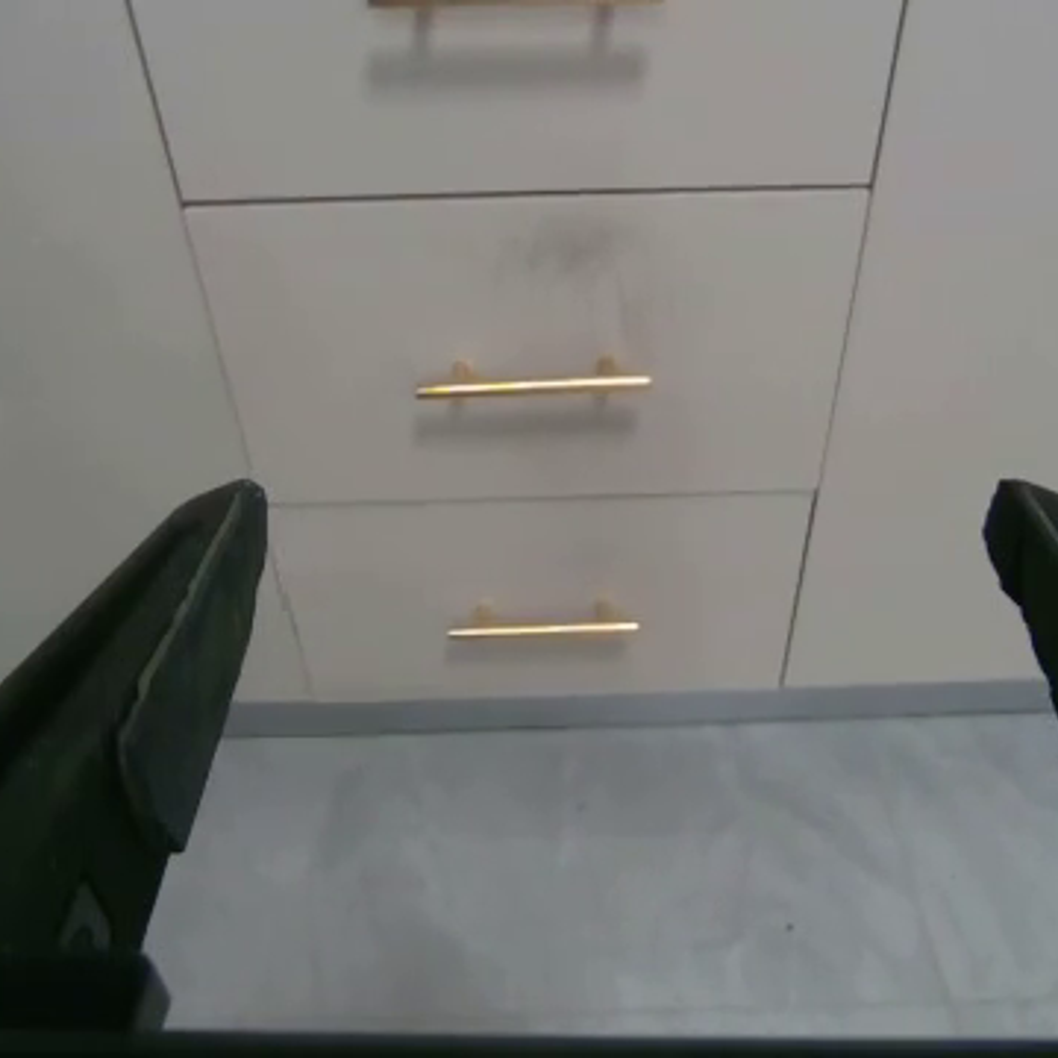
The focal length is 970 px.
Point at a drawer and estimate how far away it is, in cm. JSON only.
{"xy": [327, 101], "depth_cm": 51.4}
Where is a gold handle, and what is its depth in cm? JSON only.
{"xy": [609, 380], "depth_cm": 61.8}
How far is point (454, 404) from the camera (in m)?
0.636
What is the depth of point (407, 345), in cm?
60.9
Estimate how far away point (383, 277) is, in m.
0.580
